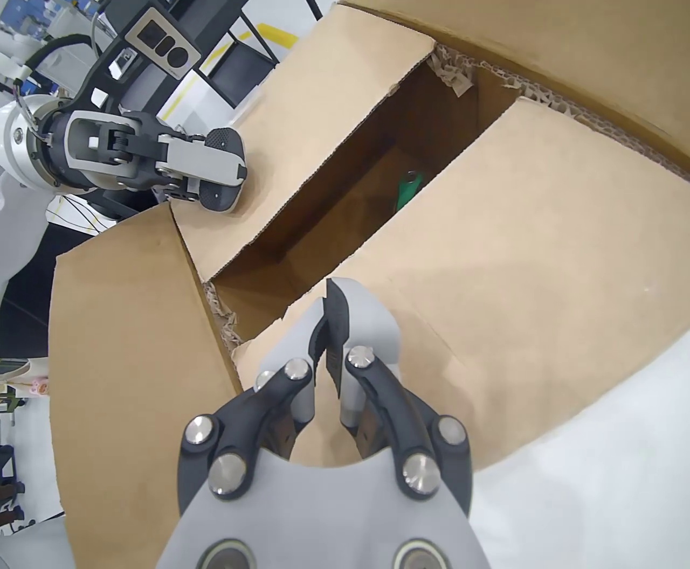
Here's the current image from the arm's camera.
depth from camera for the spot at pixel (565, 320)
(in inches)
Approximately 3.9 inches.

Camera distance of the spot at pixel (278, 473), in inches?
Approximately 2.3 inches.

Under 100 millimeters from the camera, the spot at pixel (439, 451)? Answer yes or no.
Yes.

